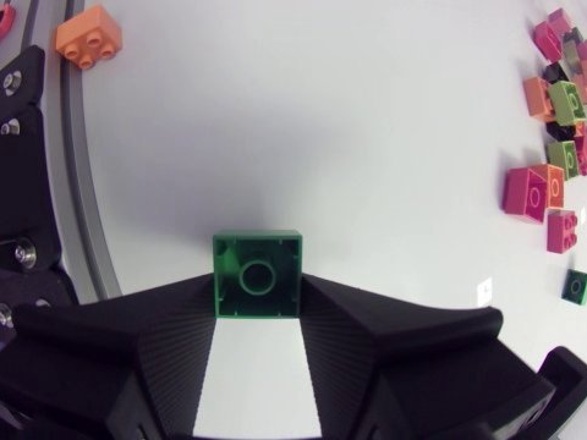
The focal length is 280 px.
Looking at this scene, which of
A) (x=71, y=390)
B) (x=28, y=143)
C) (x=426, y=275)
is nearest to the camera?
(x=71, y=390)

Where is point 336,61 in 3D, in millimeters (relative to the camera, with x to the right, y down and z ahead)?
(26, -88, 137)

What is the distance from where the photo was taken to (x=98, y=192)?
4.99 inches

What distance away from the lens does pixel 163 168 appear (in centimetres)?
13.1

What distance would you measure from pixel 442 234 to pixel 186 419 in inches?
6.17

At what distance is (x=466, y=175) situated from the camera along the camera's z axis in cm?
15.0

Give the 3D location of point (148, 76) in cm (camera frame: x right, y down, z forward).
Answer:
(-8.0, -8.1, 12.5)

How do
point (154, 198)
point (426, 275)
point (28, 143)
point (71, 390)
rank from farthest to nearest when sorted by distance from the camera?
point (426, 275), point (154, 198), point (28, 143), point (71, 390)

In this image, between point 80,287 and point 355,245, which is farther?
point 355,245

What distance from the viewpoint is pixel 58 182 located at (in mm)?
94

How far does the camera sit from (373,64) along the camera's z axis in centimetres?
13.9

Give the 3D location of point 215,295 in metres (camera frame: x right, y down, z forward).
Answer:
(-0.027, 0.027, 0.095)

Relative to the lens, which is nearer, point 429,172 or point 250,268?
point 250,268

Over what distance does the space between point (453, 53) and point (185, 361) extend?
22.3 centimetres

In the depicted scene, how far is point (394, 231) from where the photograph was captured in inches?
5.78

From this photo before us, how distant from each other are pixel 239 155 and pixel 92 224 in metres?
0.087

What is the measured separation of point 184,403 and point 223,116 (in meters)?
0.127

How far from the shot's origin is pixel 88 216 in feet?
0.381

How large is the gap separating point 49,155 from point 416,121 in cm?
19.4

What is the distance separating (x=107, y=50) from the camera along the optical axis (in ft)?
0.363

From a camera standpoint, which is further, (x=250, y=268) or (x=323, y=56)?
(x=323, y=56)

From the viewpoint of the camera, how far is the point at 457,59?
0.145m
